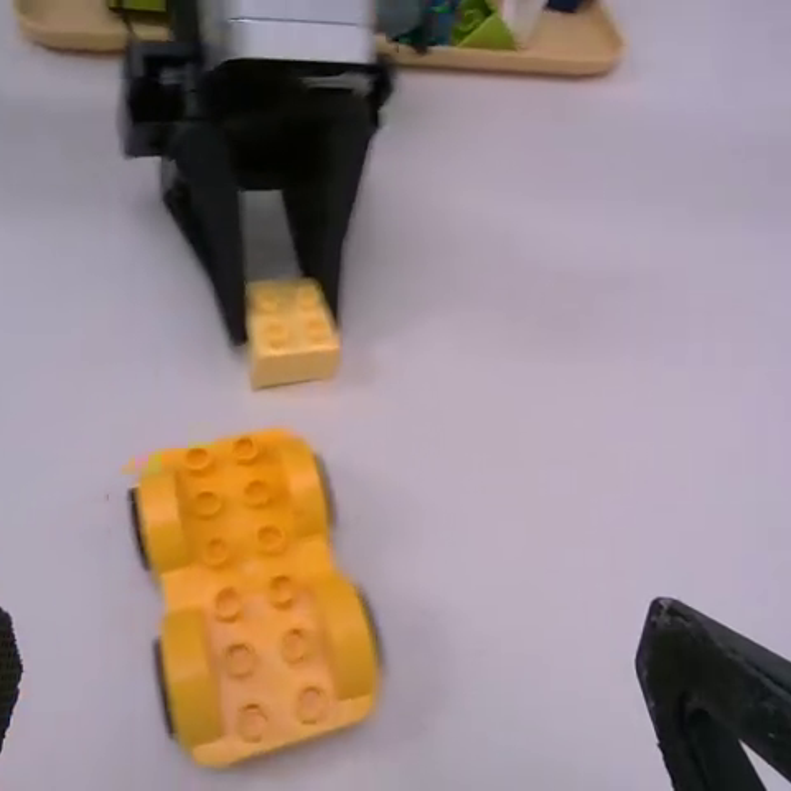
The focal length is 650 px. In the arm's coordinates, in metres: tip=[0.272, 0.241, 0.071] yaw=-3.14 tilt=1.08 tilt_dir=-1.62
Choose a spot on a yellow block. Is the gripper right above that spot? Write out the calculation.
Yellow block: at (290, 335)
Where the gripper would land: (294, 737)
Gap right in the image ≈ -0.004 m
Gap up in the image ≈ 0.136 m
Image right, in the arm's axes = (cos(yaw), sin(yaw)) = (cos(-3.14), sin(-3.14)) = (-1.000, -0.002)
Image up, in the arm's axes = (-sin(yaw), cos(yaw)) = (0.002, -1.000)
Move = gap right × image right + gap up × image up = -0.004 × (-1.000, -0.002) + 0.136 × (0.002, -1.000) = (0.004, -0.136) m
Target = tip + move = (0.272, 0.241) + (0.004, -0.136) = (0.276, 0.105) m
Length of the move = √(0.004² + (-0.136)²) = 0.136 m
Lined up (within 0.02 m)? 0.136 ≥ 0.02, so no
